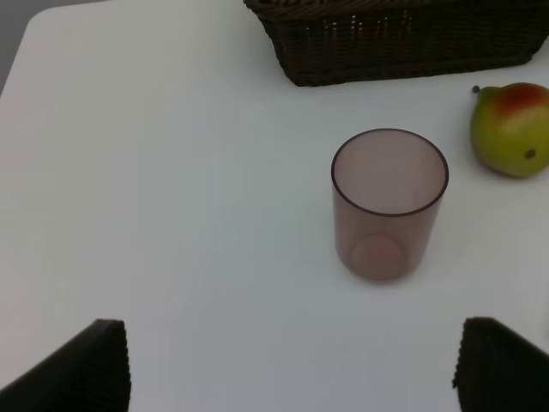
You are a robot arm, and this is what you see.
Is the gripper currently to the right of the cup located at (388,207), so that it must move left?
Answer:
No
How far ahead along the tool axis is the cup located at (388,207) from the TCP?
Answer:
24.8 cm
